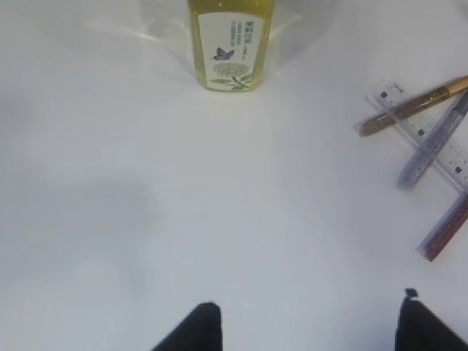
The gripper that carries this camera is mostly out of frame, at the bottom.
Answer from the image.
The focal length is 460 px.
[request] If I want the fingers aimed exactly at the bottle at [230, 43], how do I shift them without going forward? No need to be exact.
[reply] 0.05 m to the left and 0.07 m up
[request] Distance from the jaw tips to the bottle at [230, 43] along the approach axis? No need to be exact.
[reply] 0.26 m
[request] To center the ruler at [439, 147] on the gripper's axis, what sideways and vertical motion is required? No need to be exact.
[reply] 0.13 m to the right and 0.03 m down
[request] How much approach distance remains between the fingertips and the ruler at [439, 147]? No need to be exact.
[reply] 0.34 m
